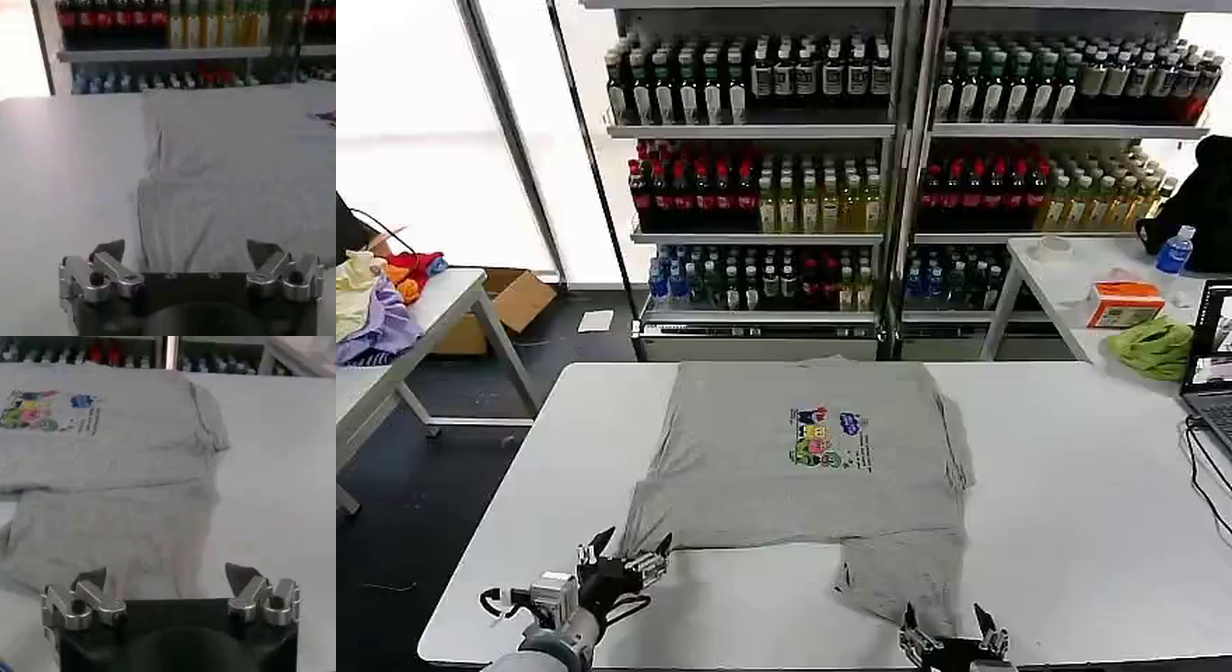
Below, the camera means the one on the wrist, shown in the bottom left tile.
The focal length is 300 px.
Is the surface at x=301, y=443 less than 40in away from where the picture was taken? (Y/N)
Y.

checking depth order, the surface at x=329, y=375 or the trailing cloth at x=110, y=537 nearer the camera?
Closer: the trailing cloth at x=110, y=537

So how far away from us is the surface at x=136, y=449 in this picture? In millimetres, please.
Around 386mm.

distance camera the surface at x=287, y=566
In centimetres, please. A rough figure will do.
The surface at x=287, y=566 sits about 27cm away.

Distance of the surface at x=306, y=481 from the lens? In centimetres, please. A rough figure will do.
Looks like 37cm.

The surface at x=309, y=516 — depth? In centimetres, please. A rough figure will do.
Depth: 32cm.

